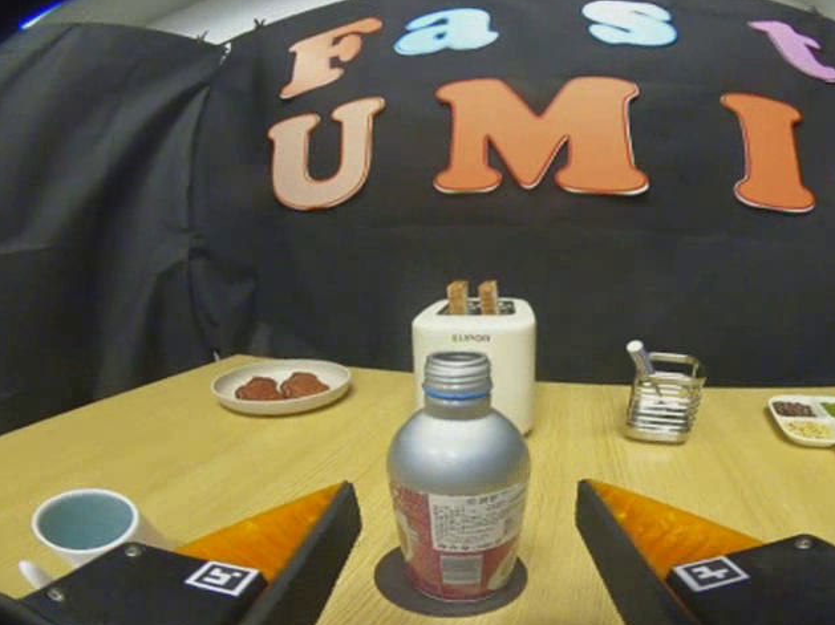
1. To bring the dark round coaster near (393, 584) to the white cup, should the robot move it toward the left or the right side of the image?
left
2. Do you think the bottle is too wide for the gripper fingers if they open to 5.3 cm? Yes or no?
Yes
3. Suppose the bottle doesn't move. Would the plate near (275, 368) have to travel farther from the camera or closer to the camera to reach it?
closer
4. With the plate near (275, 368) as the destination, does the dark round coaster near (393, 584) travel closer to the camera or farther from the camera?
farther
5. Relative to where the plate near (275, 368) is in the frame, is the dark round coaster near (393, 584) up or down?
down
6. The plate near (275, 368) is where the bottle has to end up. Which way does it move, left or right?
left
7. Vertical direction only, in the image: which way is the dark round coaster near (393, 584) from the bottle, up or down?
down
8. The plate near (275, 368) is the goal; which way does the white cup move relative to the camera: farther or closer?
farther
